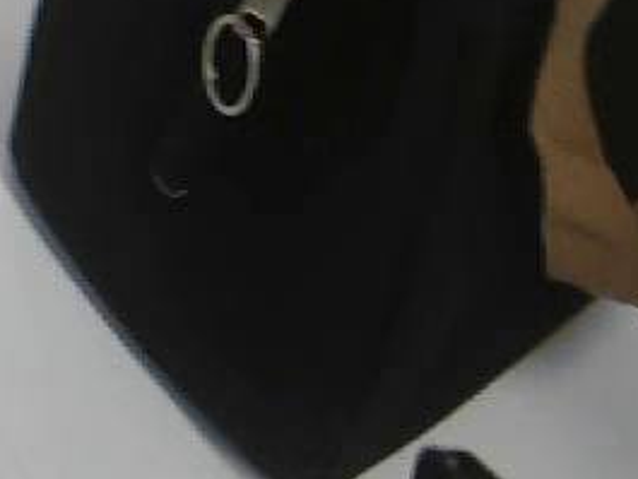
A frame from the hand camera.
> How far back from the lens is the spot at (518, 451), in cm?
Estimated at 36 cm.
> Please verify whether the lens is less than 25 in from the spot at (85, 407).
Yes
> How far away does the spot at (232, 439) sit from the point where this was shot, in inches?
14 in, roughly.
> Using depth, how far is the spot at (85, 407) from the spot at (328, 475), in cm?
8 cm or so.
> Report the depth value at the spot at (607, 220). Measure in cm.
About 31 cm.
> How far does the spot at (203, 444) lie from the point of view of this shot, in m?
About 0.35 m from the camera.
